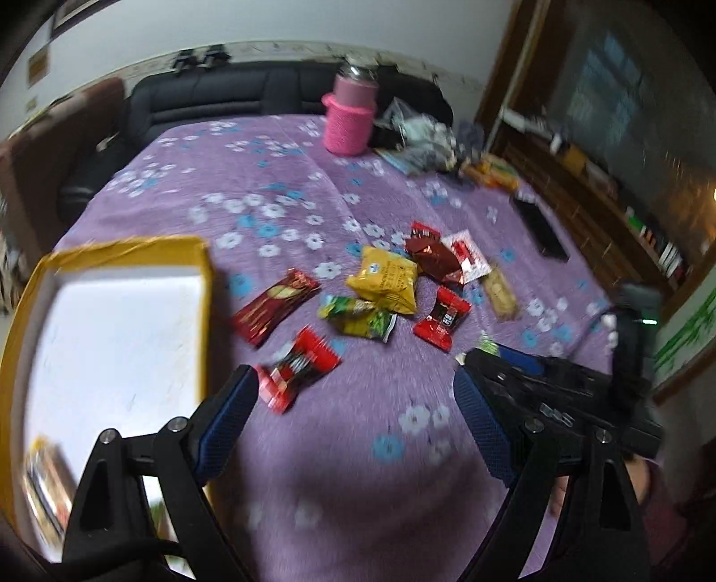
| depth of pixel x=180, y=262 | 21.4 centimetres |
| depth reading for the purple flowered cloth at x=277, y=187 | 31.9 centimetres |
| pixel x=340, y=141 depth (from camera) | 41.8 centimetres |
| the purple flowered cloth at x=277, y=187 to pixel x=486, y=221 dist | 30.6 centimetres |
| spatial distance pixel x=533, y=319 to pixel x=419, y=385 | 18.1 centimetres |
